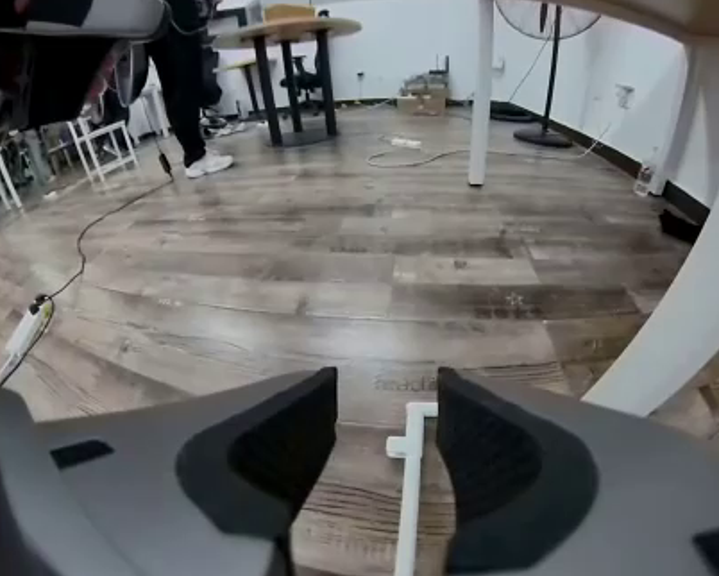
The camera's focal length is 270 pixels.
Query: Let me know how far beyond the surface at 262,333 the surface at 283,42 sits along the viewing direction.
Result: Roughly 35.3 in.
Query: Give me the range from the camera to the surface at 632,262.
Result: Roughly 20.2 in.
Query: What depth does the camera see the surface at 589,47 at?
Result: Roughly 35.2 in.
